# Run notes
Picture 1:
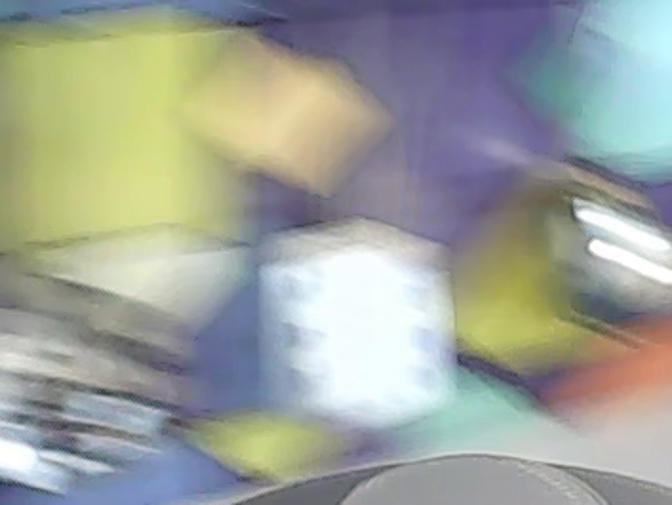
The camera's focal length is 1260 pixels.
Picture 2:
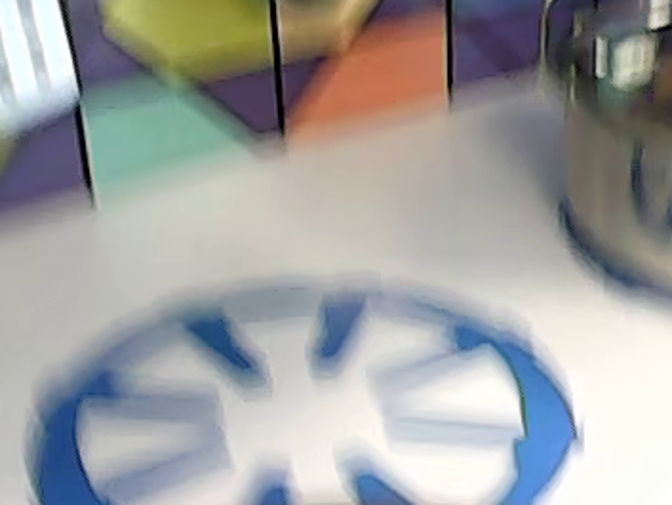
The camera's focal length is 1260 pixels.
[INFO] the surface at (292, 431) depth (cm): 22.1
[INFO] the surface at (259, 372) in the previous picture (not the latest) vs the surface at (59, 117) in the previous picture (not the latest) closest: surface at (59, 117) in the previous picture (not the latest)
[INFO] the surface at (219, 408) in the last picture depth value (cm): 23.0
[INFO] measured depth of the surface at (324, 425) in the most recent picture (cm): 22.2
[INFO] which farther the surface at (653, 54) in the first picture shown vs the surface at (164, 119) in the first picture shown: surface at (653, 54) in the first picture shown
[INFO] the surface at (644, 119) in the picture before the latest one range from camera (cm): 35.5
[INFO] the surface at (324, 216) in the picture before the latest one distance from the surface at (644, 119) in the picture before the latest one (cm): 10.0
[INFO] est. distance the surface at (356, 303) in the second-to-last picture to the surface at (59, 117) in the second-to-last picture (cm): 9.7
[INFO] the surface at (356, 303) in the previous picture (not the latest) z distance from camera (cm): 33.9
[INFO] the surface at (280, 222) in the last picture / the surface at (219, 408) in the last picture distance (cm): 8.5
